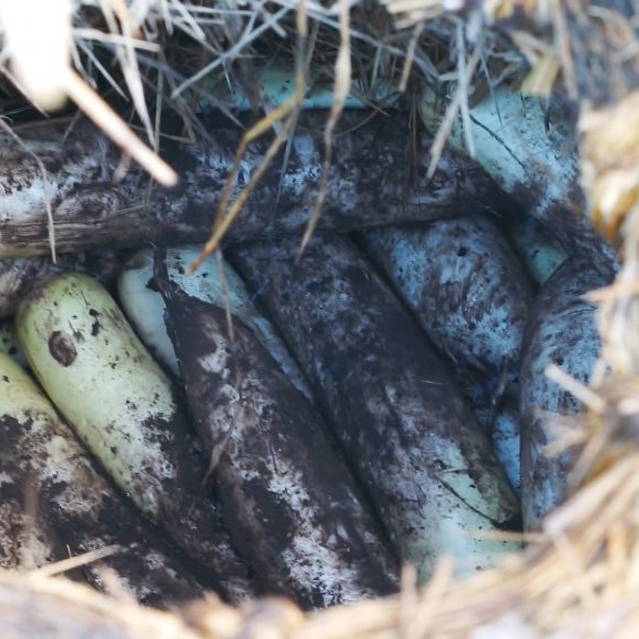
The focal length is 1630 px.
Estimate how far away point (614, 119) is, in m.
0.525
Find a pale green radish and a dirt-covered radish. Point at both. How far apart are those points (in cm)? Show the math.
Pale green radish: at (128, 417), depth: about 77.1 cm
Dirt-covered radish: at (95, 196), depth: about 77.5 cm
Offset across the image: about 10.6 cm
Depth offset = 77.5 - 77.1 = 0.4 cm
Total distance = sqrt(offset across the image^2 + depth offset^2) = sqrt(10.6^2 + 0.4^2) = 10.6 cm
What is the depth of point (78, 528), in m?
0.730
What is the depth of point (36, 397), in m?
0.785
